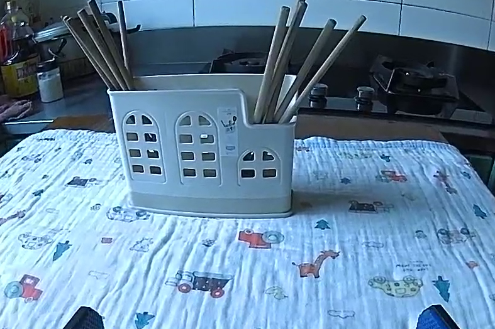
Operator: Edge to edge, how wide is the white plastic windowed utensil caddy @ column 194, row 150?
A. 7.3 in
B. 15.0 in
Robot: A. 7.3 in
